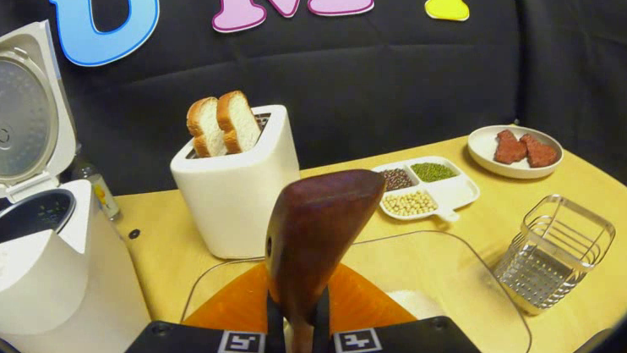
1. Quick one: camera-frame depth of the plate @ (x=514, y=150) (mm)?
Depth: 427 mm.
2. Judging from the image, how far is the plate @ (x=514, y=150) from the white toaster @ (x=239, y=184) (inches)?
Around 19.9 in.
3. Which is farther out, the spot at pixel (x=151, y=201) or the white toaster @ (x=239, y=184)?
The spot at pixel (x=151, y=201) is more distant.
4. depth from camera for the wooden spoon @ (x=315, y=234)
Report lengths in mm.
72 mm, roughly.
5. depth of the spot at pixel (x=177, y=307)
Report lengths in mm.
It's about 258 mm away.
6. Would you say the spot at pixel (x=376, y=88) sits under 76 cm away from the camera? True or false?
True
